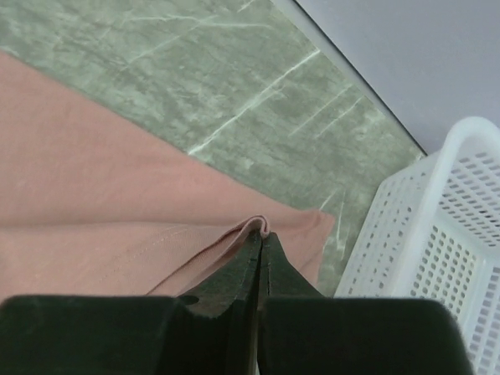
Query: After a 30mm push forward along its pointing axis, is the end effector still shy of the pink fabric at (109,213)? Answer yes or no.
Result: Yes
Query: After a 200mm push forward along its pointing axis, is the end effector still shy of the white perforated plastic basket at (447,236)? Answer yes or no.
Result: No
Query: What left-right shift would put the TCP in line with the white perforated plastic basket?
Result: 201mm right
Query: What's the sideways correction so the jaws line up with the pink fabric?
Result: 110mm left
